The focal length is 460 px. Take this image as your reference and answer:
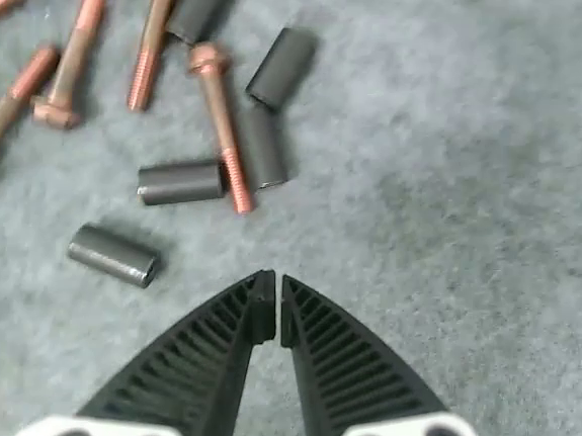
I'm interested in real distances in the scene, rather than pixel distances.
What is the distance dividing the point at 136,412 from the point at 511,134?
0.653 feet

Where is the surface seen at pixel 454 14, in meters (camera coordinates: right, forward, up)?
(0.078, 0.213, 0.096)

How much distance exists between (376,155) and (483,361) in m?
0.109

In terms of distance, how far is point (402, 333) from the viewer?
0.212 meters

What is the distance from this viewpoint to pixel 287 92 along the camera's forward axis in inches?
8.15

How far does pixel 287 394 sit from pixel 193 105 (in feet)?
0.458

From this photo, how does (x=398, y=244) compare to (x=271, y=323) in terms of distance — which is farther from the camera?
(x=398, y=244)

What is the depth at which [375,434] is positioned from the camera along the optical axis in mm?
75

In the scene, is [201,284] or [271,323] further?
[201,284]

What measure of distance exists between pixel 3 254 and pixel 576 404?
273 mm

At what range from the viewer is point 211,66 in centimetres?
19.9

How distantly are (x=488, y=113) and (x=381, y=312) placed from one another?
0.348 feet

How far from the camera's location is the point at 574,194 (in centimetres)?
21.2

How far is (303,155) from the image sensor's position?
0.693 ft

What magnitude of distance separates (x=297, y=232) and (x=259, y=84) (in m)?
0.068

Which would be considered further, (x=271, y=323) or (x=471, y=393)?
(x=471, y=393)

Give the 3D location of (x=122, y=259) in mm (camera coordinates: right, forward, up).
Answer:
(-70, 195, -17)

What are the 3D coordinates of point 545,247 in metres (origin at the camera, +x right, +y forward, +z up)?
(0.120, 0.212, -0.014)

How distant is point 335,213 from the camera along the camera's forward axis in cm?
21.1

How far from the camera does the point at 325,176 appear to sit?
21.1cm

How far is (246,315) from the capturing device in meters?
0.113
